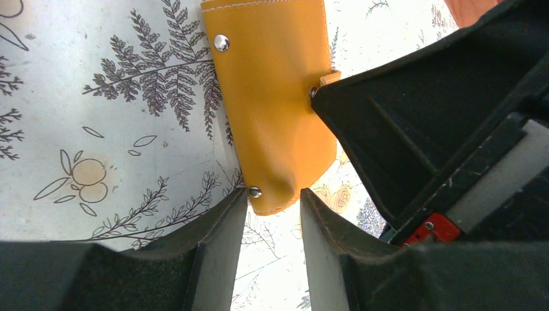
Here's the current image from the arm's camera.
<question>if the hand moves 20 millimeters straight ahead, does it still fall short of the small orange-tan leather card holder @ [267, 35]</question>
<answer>Yep</answer>
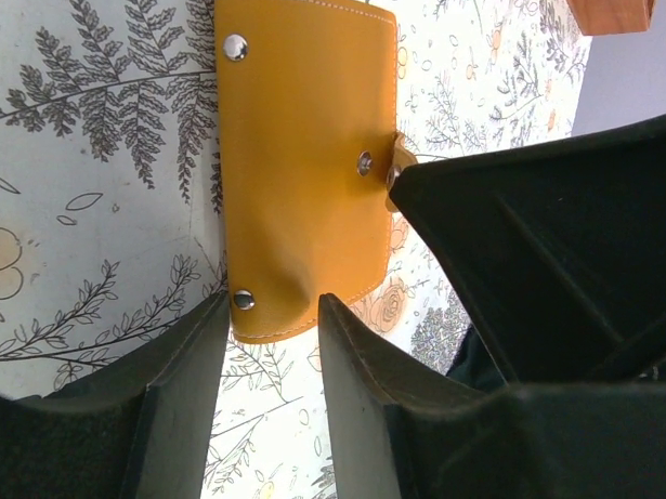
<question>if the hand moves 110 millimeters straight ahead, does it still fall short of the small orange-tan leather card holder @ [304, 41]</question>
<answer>Nope</answer>
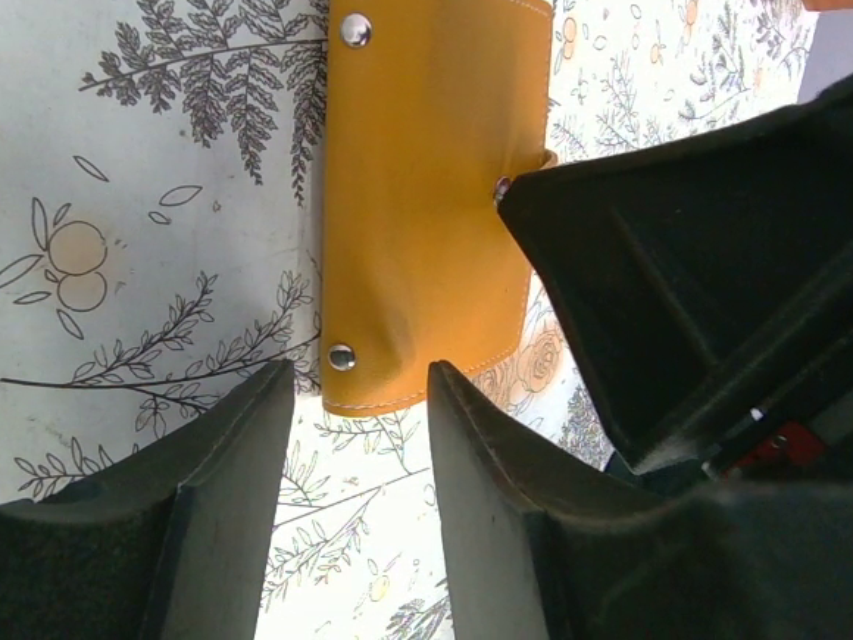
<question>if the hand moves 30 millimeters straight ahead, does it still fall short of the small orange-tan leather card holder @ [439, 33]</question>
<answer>Yep</answer>
